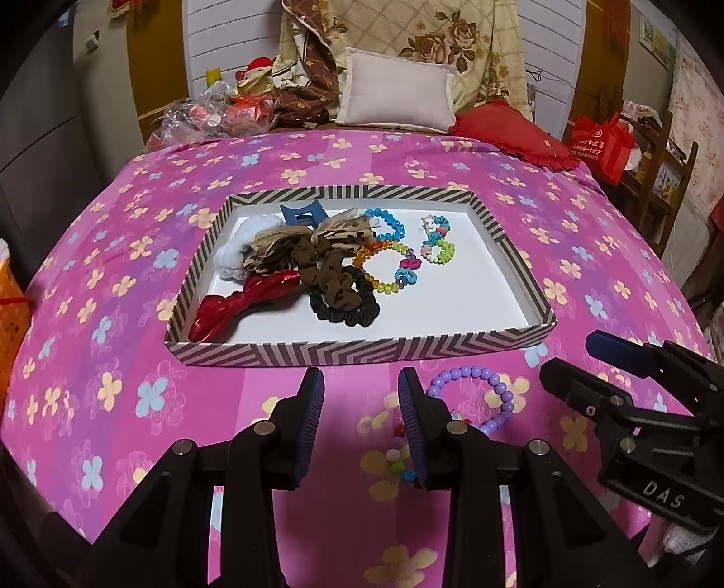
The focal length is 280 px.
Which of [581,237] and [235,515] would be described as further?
[581,237]

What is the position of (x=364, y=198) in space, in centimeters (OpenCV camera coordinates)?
(0.2, -13.7, 34.3)

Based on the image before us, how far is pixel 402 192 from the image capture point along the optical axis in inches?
13.46

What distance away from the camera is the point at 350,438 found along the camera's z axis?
0.179 metres

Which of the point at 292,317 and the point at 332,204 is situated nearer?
the point at 292,317

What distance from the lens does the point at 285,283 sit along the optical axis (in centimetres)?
22.7

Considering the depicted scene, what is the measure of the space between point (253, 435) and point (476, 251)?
1.018 feet

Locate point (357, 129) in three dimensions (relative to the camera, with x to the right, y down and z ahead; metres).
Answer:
(-0.016, -0.562, 0.773)

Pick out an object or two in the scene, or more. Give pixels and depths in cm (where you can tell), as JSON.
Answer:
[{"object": "red bag", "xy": [604, 144]}, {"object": "red cushion", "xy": [511, 129], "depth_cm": 62.3}, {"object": "red bow", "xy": [240, 305], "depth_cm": 22.4}, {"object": "purple bead bracelet", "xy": [472, 396]}, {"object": "blue clip", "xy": [300, 215], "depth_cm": 30.8}, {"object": "striped-rim white tray", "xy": [357, 350], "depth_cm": 19.3}]

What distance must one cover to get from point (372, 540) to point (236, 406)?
13.9 cm

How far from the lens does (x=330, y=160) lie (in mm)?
480

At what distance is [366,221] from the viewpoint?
10.88 inches

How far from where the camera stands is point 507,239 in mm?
277

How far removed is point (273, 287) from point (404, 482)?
181 mm

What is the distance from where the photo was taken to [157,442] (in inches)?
6.19

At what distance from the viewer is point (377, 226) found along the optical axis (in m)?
0.331

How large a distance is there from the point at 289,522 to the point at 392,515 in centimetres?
6.8

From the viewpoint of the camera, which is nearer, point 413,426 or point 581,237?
point 413,426
